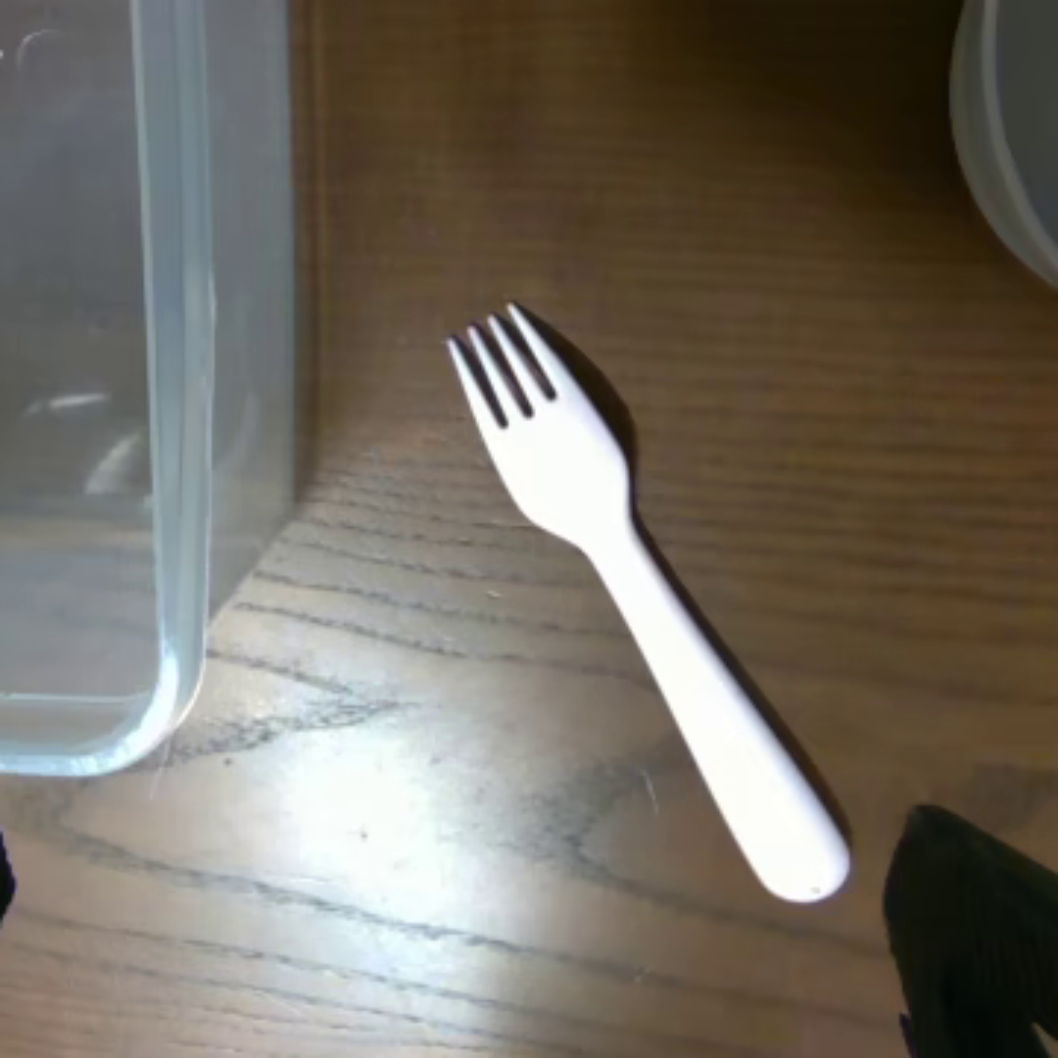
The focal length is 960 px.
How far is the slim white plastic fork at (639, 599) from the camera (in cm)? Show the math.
Real span ~ 15.8 cm
Endpoints: (485, 330), (811, 901)
Apparent span = sqrt((811 - 485)**2 + (901 - 330)**2) = 658 px
Depth = focal length * real span / apparent span = 960 * 15.8 / 658 = 23.1 cm
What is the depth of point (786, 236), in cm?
20.3
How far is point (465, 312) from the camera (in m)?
0.21
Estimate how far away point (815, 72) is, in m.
0.20
